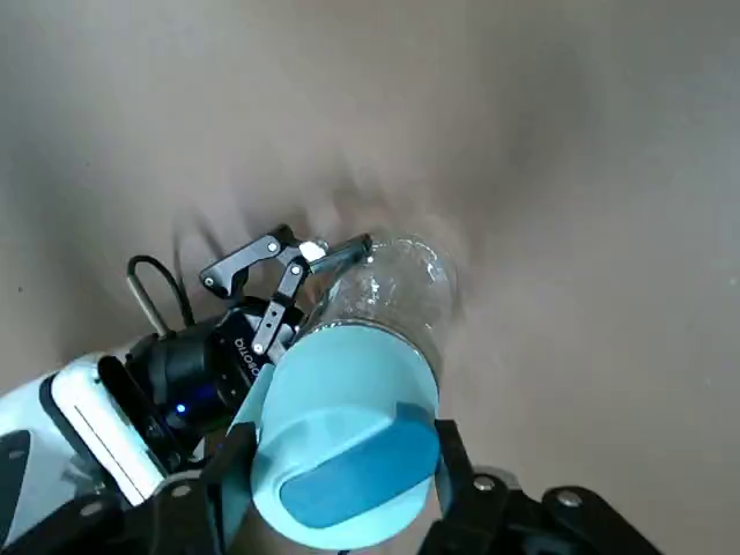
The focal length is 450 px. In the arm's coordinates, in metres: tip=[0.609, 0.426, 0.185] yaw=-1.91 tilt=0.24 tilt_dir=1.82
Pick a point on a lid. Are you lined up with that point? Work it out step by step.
Lid: at (348, 387)
Going straight down, the gripper lands at: (346, 436)
Gap right in the picture ≈ 0.004 m
Gap up in the picture ≈ 0.024 m
Picture right, in the arm's axes = (cos(yaw), sin(yaw)) = (cos(-1.91), sin(-1.91)) = (-0.333, -0.943)
Picture up, in the arm's axes = (-sin(yaw), cos(yaw)) = (0.943, -0.333)
Move = gap right × picture right + gap up × picture up = 0.004 × (-0.333, -0.943) + 0.024 × (0.943, -0.333) = (0.021, -0.012) m
New position = tip + move = (0.609, 0.426) + (0.021, -0.012) = (0.630, 0.414) m
Length of the move = √(0.021² + (-0.012)²) = 0.024 m
Lined up (within 0.02 m)? 0.024 ≥ 0.02, so no
